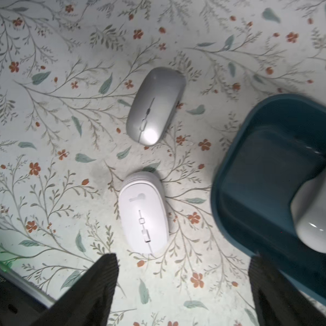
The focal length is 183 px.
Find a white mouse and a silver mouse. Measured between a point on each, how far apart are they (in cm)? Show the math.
White mouse: at (144, 211), depth ≈ 22.3 cm
Silver mouse: at (155, 105), depth ≈ 24.4 cm
Offset across the image ≈ 12.7 cm
Depth offset = 24.4 - 22.3 = 2.1 cm
Distance = √(offset across the image² + depth offset²) = √(12.7² + 2.1²) = 12.9 cm
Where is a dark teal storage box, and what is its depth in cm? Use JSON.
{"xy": [268, 133], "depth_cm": 25.5}
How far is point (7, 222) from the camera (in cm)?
26.3
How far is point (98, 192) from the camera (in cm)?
26.1
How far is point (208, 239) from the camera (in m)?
0.244
